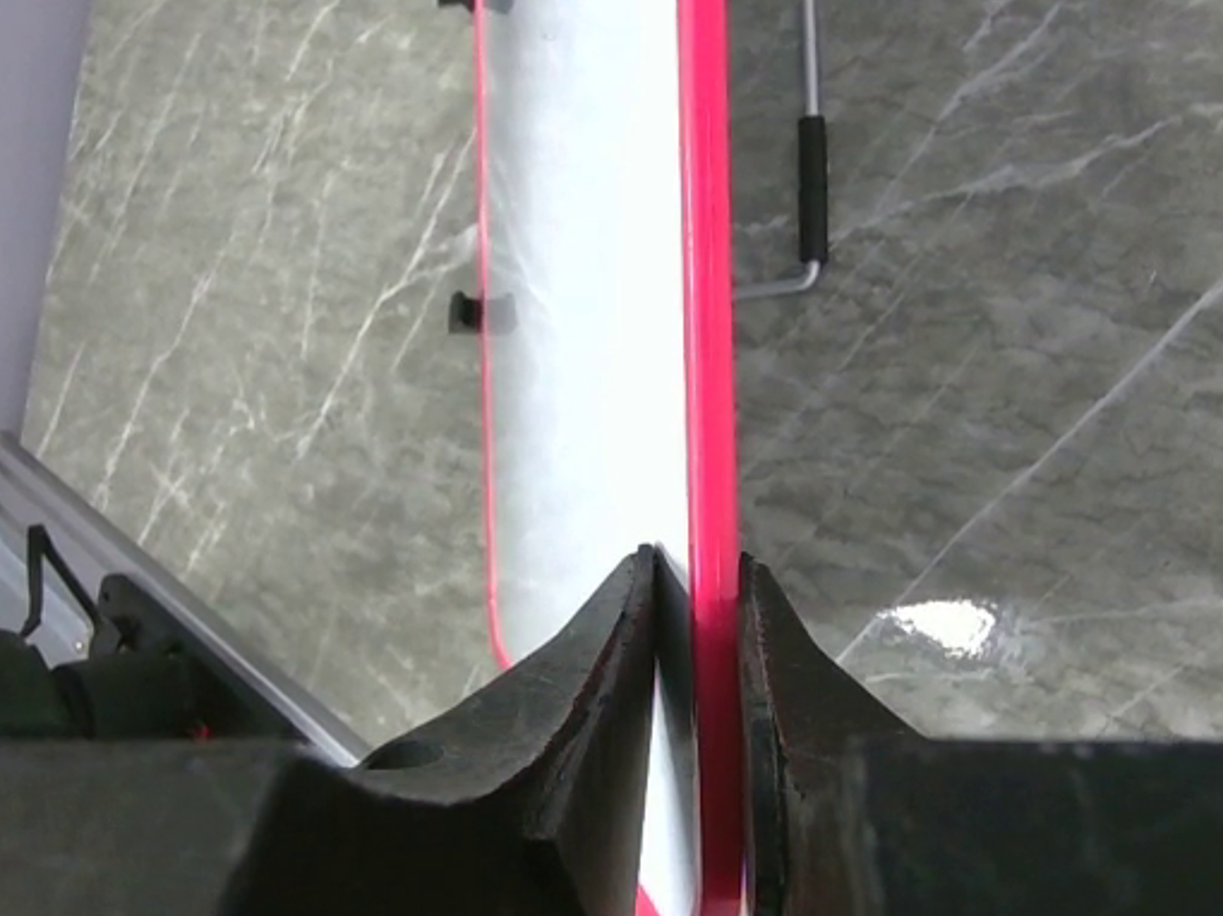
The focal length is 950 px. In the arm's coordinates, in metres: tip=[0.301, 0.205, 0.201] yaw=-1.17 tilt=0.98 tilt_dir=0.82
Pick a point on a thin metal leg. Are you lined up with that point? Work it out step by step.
Thin metal leg: pixel (811, 137)
Going straight down, the gripper lands at: (1023, 511)
Offset right in the picture ≈ -0.074 m
Offset up in the picture ≈ 0.133 m
Picture right, in the arm's axes = (cos(yaw), sin(yaw)) = (cos(-1.17), sin(-1.17)) = (0.390, -0.921)
Picture up, in the arm's axes = (-sin(yaw), cos(yaw)) = (0.921, 0.390)
Move = offset right × picture right + offset up × picture up = -0.074 × (0.390, -0.921) + 0.133 × (0.921, 0.390) = (0.094, 0.120) m
New position = tip + move = (0.301, 0.205) + (0.094, 0.120) = (0.395, 0.325) m
Distance to move = √(0.094² + 0.120²) = 0.152 m
Lined up (within 0.02 m)? 0.152 ≥ 0.02, so no
